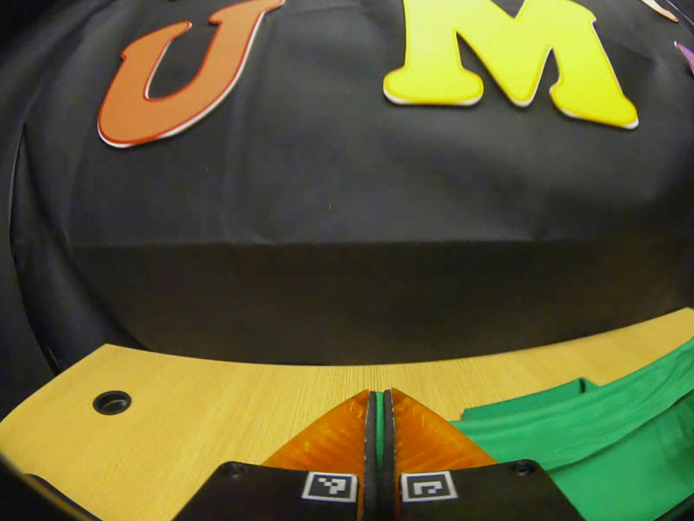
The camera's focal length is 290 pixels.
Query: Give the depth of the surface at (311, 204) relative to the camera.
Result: Somewhere near 0.25 meters.
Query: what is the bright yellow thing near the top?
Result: a cutout letter m
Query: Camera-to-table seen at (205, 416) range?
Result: I'd estimate 0.21 meters.
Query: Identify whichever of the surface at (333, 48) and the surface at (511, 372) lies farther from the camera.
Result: The surface at (511, 372).
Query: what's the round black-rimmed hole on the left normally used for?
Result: it's normally used for passing cables through the tabletop.
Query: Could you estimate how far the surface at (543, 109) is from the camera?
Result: About 0.21 meters from the camera.
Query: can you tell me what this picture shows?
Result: a gripper with orange fingers is over a light wooden table with green fabric on the right, in front of a black backdrop decorated with colourful letters.
